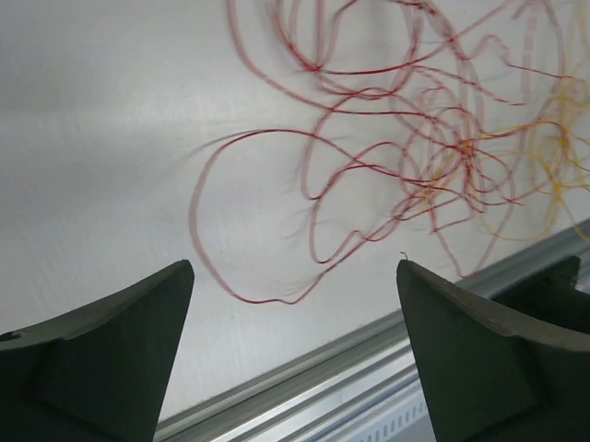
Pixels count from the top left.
Q1. What is the depth value of the point at (548, 186)? [cm] Number only.
A1. 41.9

Q2. Can you see whether the point at (214, 353) or the point at (45, 36) is farther from the camera?
A2. point at (214, 353)

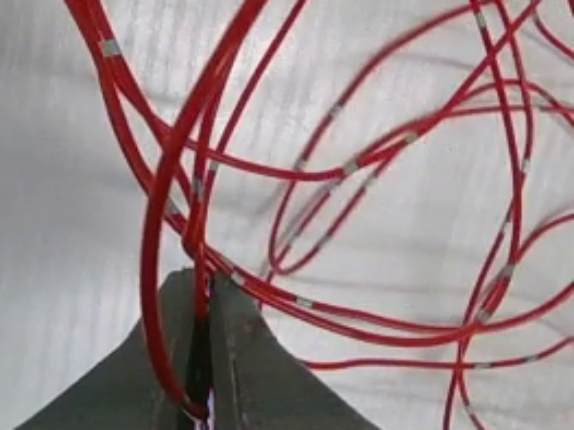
Q3. What is the depth value of the point at (62, 81)? [cm] Number only.
A3. 17.0

Q4. Can you see whether the point at (352, 328) or the point at (5, 77) is farther from the camera?
A4. point at (352, 328)

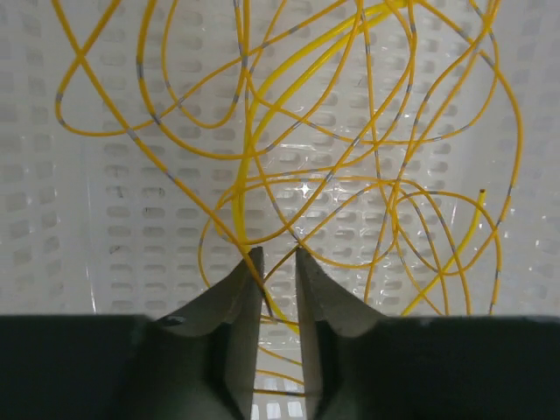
Q5. What is the depth value of the point at (268, 142)? [cm] Number only.
A5. 16.0

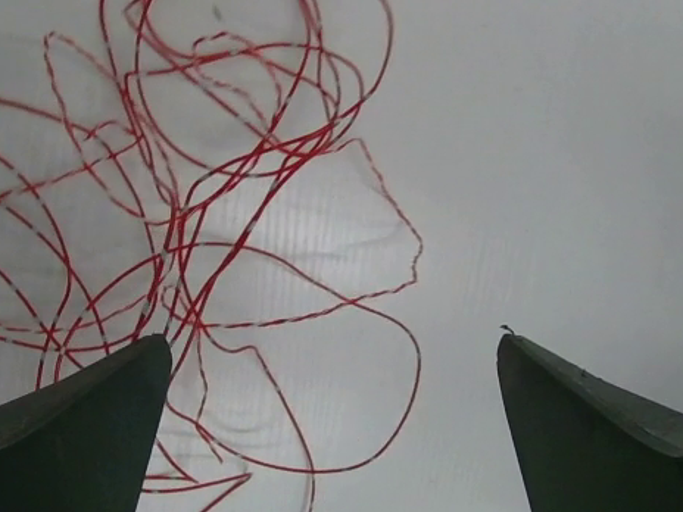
Q6. What is the depth value of the point at (641, 180)? [cm] Number only.
A6. 34.3

